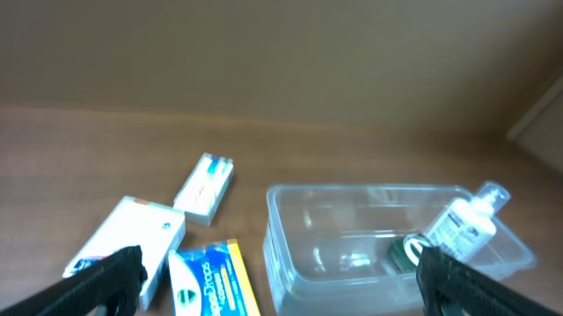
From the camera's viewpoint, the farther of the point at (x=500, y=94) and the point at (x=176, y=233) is the point at (x=500, y=94).
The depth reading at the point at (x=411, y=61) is 26 inches.
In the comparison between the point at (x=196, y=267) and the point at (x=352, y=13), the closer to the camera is the point at (x=196, y=267).
